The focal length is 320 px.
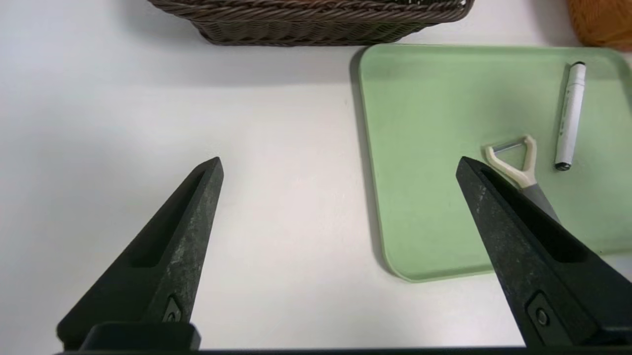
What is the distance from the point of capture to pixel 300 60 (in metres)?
0.37

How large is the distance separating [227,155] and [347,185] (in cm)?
12.9

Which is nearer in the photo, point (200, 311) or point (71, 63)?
point (200, 311)

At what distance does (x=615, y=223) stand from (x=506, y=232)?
425mm

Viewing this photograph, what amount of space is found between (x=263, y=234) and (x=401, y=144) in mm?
180

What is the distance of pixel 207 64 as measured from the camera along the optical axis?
34.7 centimetres

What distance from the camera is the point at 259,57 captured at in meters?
0.36

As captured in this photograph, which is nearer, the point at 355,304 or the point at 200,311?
the point at 200,311

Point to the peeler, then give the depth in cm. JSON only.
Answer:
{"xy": [518, 165], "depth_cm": 37.7}

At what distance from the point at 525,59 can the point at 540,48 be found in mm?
22

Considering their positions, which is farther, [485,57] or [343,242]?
[485,57]

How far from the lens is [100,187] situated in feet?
0.99

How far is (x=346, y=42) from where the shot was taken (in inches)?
14.39

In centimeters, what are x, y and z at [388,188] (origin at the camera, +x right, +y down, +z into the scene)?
(8.2, 1.4, 34.4)

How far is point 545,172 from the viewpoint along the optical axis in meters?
0.38

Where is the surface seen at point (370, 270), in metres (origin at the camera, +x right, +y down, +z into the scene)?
(0.058, 0.097, 0.323)

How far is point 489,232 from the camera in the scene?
10.3 centimetres

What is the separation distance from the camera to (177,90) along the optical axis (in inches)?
13.19
